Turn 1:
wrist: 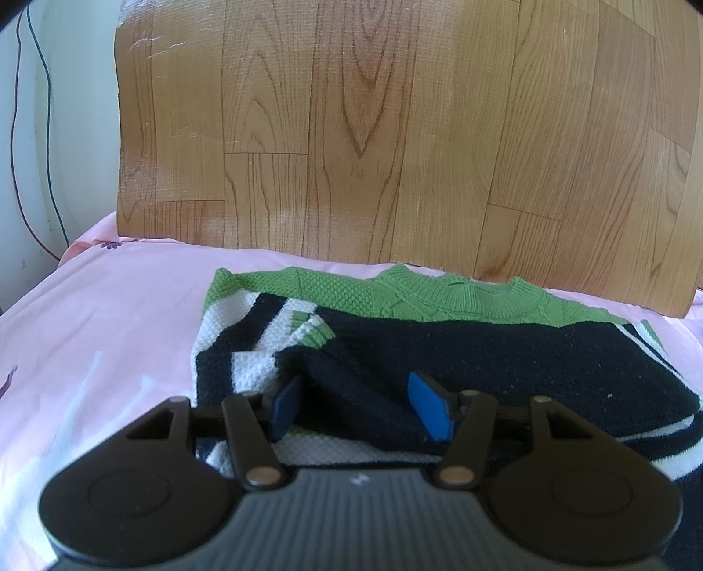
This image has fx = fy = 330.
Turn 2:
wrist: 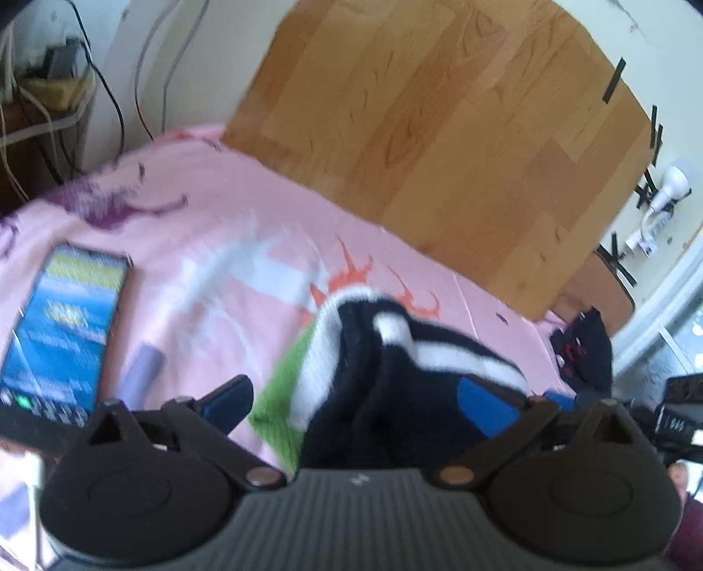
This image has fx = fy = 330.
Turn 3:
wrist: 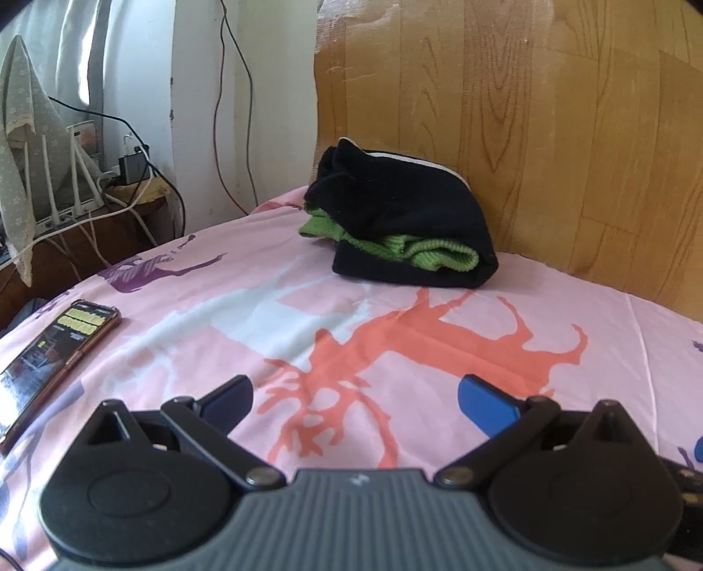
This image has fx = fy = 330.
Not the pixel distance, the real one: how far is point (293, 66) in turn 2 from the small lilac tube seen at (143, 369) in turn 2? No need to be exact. Best guess: 488 mm.
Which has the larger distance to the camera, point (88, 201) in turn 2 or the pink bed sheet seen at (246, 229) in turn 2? The pink bed sheet seen at (246, 229) in turn 2 is the farther one.
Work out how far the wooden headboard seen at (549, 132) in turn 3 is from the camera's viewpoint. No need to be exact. It's about 318 mm away.
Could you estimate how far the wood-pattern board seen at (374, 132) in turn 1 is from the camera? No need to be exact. Roughly 268 mm.
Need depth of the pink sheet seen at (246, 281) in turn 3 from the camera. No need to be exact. 286 mm, roughly.
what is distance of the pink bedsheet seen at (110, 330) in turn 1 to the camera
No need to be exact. Somewhere near 184 mm.
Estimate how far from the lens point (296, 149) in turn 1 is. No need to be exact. The camera is 281 mm from point (296, 149) in turn 1.
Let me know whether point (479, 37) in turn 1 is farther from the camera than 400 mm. No
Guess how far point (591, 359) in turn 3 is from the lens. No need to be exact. I'd say 207 mm.
